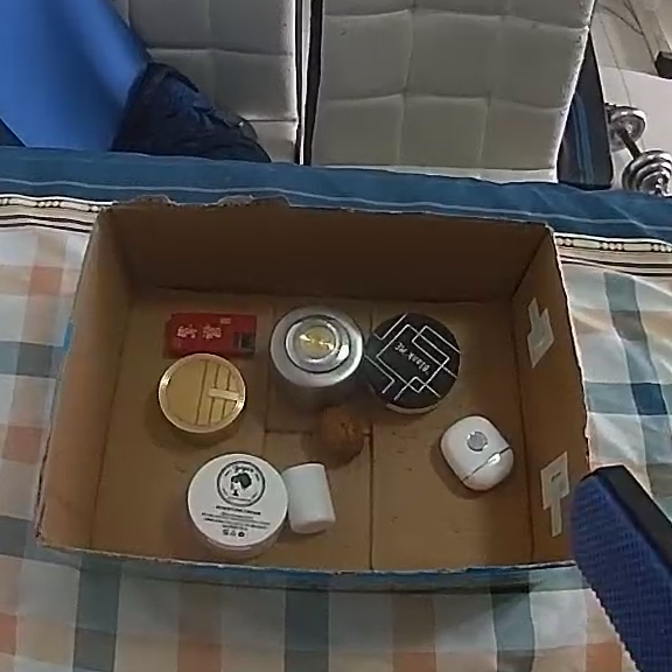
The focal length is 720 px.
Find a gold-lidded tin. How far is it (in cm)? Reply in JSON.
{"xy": [203, 393], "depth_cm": 51.3}
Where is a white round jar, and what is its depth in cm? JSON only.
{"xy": [235, 501], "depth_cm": 45.7}
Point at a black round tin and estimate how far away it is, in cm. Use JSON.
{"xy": [414, 362], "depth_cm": 52.7}
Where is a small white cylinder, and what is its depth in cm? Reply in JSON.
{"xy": [307, 497], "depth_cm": 47.3}
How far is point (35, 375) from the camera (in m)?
0.551
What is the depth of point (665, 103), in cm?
182.0
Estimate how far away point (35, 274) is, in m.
0.602
